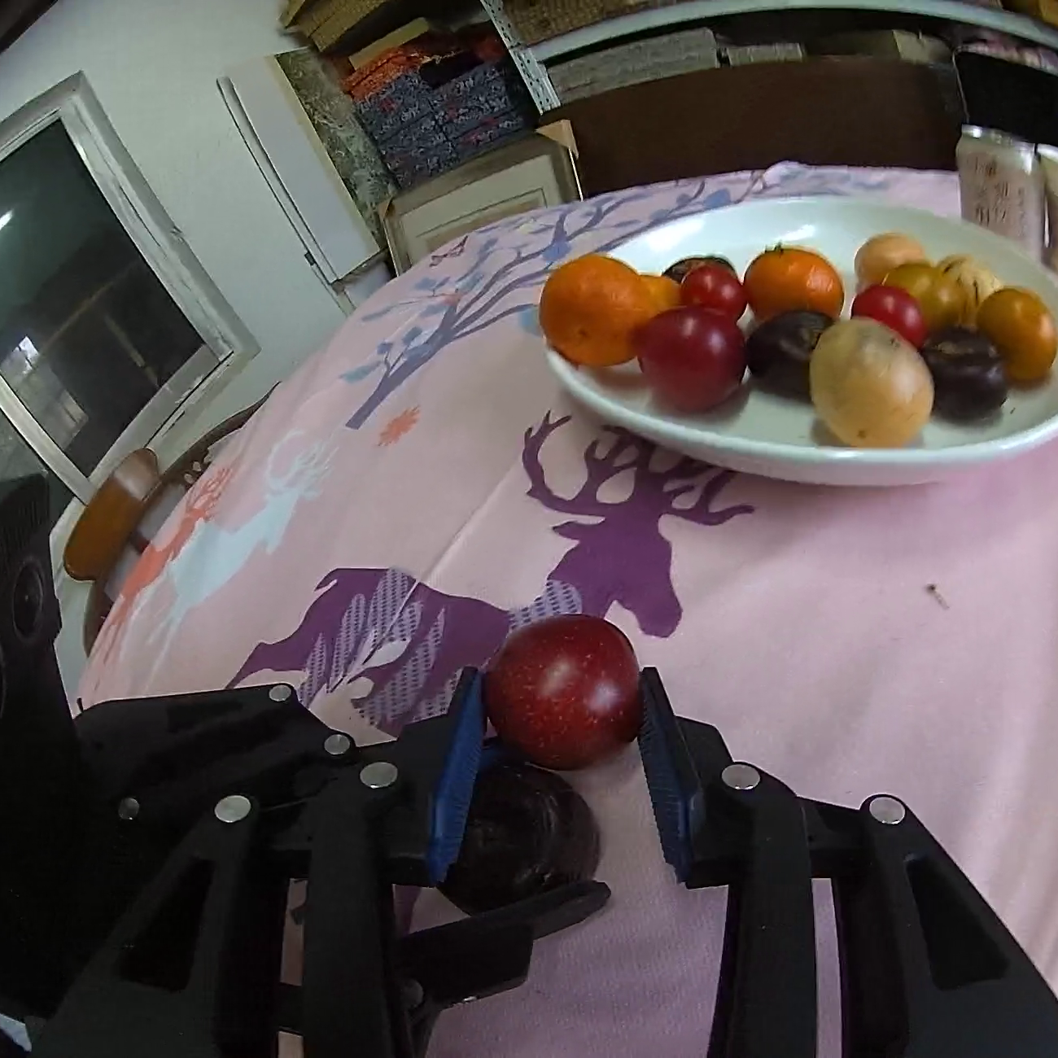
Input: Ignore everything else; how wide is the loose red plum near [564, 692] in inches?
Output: 1.4 inches
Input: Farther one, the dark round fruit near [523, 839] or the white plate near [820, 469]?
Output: the white plate
